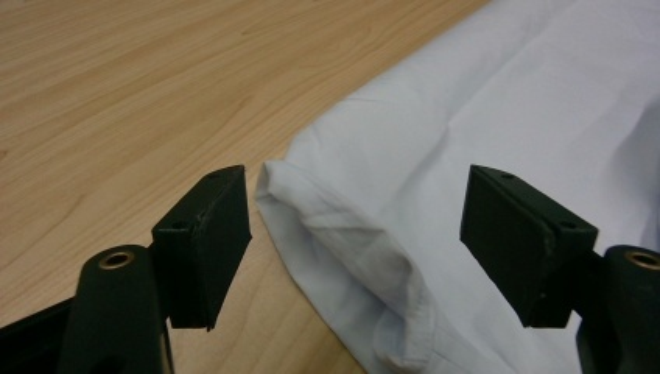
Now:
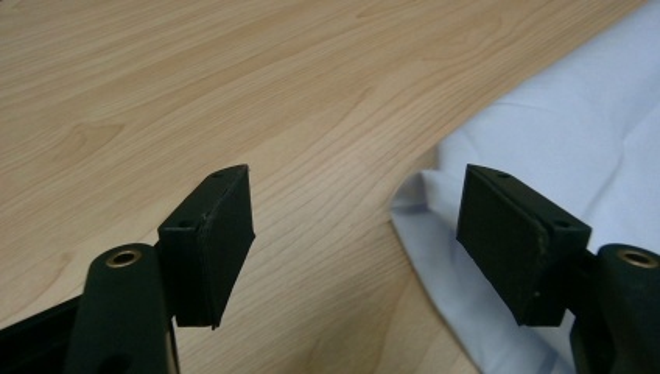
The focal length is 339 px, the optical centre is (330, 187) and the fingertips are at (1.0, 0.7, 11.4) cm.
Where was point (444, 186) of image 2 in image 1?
[280, 171]
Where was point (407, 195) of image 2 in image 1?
[263, 185]
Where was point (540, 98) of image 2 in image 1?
[379, 92]
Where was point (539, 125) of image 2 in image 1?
[377, 115]
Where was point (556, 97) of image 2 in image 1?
[393, 90]
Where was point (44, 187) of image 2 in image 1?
out of view
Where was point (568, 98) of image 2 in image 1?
[403, 91]
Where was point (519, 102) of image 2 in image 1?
[361, 96]
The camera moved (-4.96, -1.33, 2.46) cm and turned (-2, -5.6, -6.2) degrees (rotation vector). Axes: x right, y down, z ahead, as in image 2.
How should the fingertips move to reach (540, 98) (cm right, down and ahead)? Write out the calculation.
Match in image 1: (379, 92)
Lens distortion: small
Corrected for the turn = (379, 92) rotated by (2, 5.6, 6.2) degrees = (425, 85)
Parallax in x = 425 - 540 = -115 px
Pixels from centre = 425 - 330 = 95 px
Depth = (focal length × move right - pixels from centre × move ahead) / parallax = (339 × (-4.96) - 95 × 2.46) / (-115) = (-1681.44 - 233.7) / (-115) = -1915.14 / (-115) = 16.7 cm
Right of the camera = (x - centre x) × depth / focal length = (540 - 330) × 16.7 / 339 = 10.3 cm
Down from the camera = (y - centre y) × depth / focal length = (98 - 187) × 16.7 / 339 = -4.4 cm
From the fingertips = (right, down, depth) - fingertips = (10.3, -4.4, 16.7) - (1.0, 0.7, 11.4) = (9.3, -5.1, 5.3) cm
Would the fingertips close on that exact spot? no
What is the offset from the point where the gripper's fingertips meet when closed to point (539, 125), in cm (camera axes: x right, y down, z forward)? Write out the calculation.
Match in image 1: (377, 115)
Lens distortion: small
Corrected for the turn = (377, 115) rotated by (2, 5.6, 6.2) degrees = (420, 108)
Parallax in x = 420 - 539 = -119 px
Pixels from centre = 420 - 330 = 90 px
Depth = (focal length × move right - pixels from centre × move ahead) / parallax = (339 × (-4.96) - 90 × 2.46) / (-119) = (-1681.44 - 221.4) / (-119) = -1902.84 / (-119) = 16.0 cm
Right of the camera ≈ 10.0 cm
Down from the camera ≈ -3.0 cm
From the fingertips = (right, down, depth) - fingertips = (10.0, -3.0, 16.0) - (1.0, 0.7, 11.4) = (9.0, -3.7, 4.6) cm
Would the fingertips close on that exact spot? no
